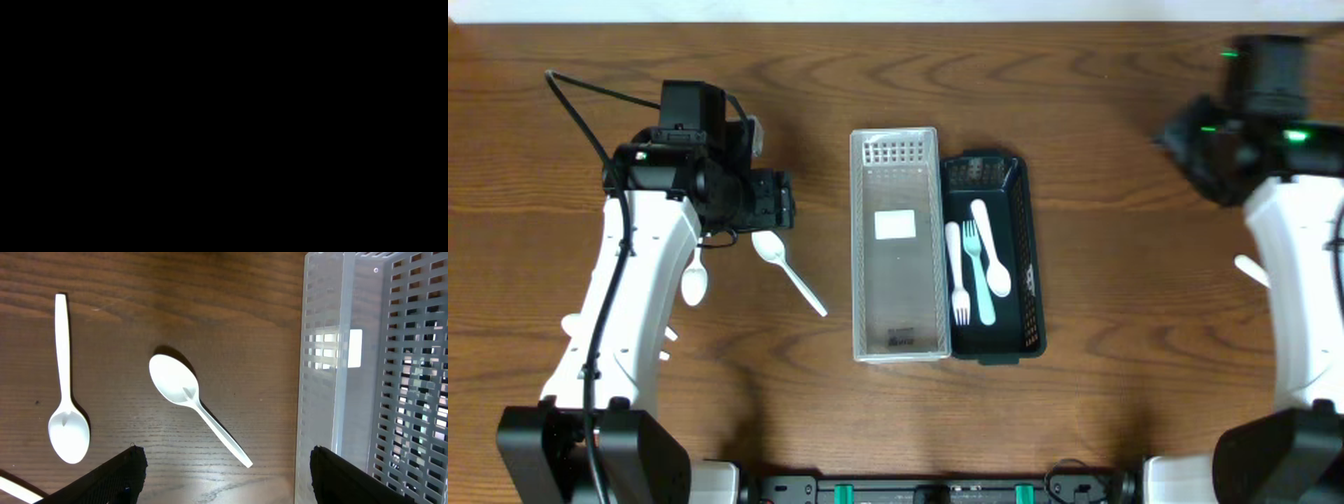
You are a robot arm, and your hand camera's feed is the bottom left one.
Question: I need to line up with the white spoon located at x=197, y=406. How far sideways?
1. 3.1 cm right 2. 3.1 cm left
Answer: 2

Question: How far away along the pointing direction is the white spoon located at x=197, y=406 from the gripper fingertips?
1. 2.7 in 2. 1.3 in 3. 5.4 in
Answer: 3

